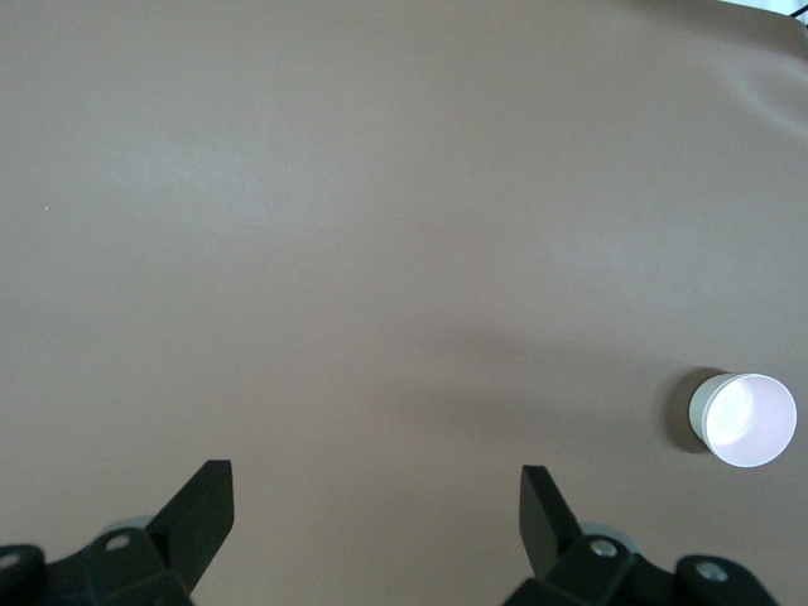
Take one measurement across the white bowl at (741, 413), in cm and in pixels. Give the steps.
Physical span ≈ 11.7 cm
Edge pixels: (742, 374), (742, 466)
Apparent span = 466 - 374 = 92 px
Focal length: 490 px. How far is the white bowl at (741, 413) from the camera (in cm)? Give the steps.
Distance from the camera = focal length · physical span / apparent span = 490 · 11.7 / 92 = 62.3 cm
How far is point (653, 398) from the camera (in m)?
0.646
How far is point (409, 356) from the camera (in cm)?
61.9
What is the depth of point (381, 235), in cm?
60.4
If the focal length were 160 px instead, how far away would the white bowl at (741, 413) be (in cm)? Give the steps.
Distance from the camera = focal length · physical span / apparent span = 160 · 11.7 / 92 = 20.3 cm
